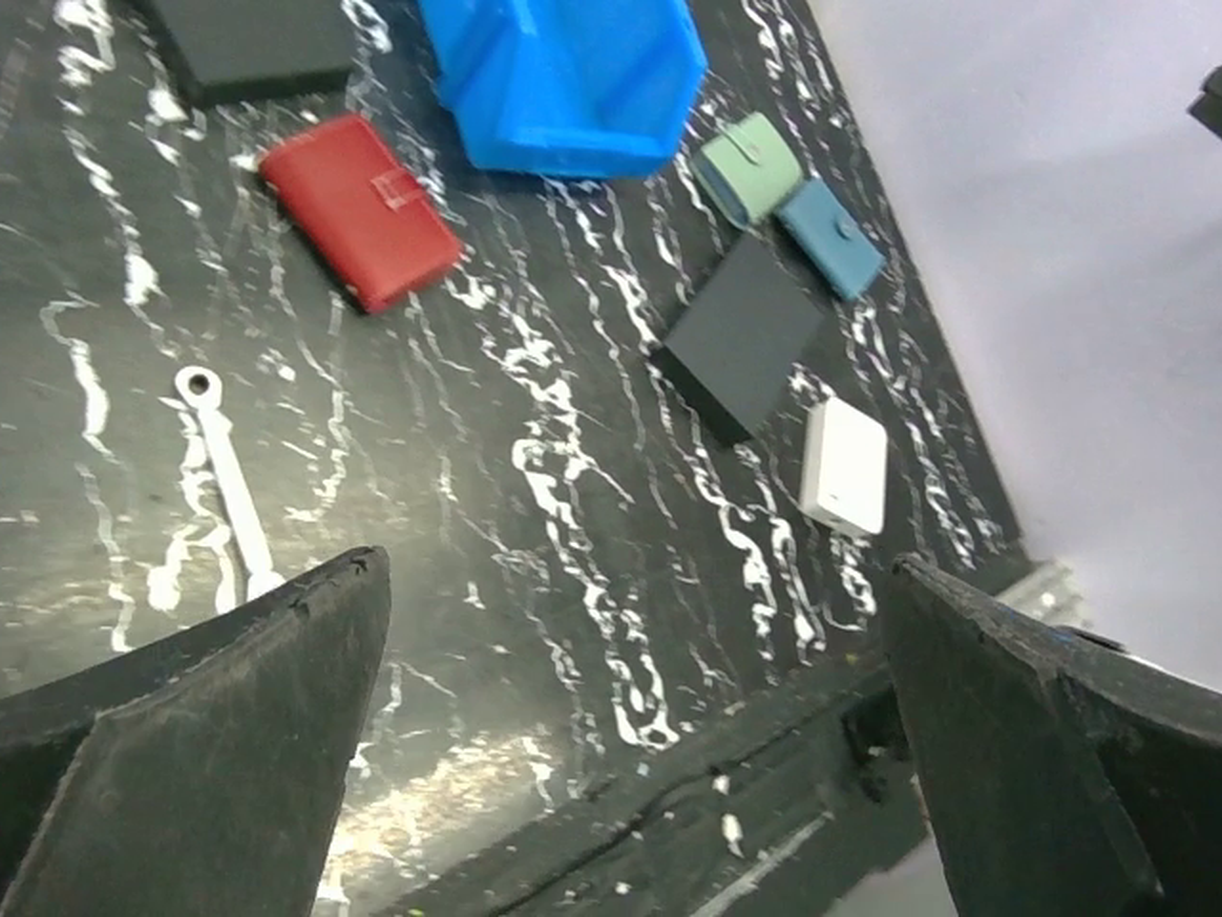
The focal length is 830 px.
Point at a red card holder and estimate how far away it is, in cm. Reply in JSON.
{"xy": [352, 195], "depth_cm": 48.2}
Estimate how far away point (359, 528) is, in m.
0.457
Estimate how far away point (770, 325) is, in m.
0.669
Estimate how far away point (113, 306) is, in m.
0.415
